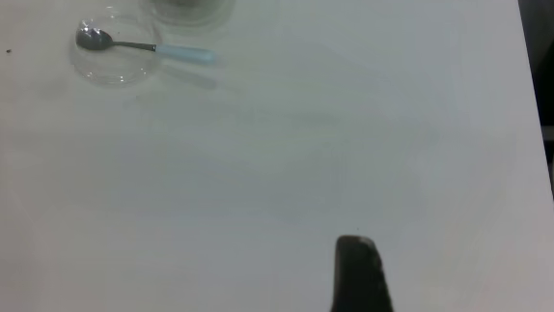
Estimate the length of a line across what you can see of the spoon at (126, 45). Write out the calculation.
Real size: about 13.4 cm
Edges: (75, 35), (213, 62)
Size in the image = sqrt((213 - 75)^2 + (62 - 35)^2) = 141 px
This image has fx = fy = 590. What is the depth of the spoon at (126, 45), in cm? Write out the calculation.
Depth = focal length * real size / size in the image = 590 * 13.4 / 141 = 56.1 cm
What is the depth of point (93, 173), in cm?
49.8
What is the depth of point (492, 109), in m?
0.556
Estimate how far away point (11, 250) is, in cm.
45.9
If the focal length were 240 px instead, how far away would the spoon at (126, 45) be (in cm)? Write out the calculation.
Depth = focal length * real size / size in the image = 240 * 13.4 / 141 = 22.8 cm
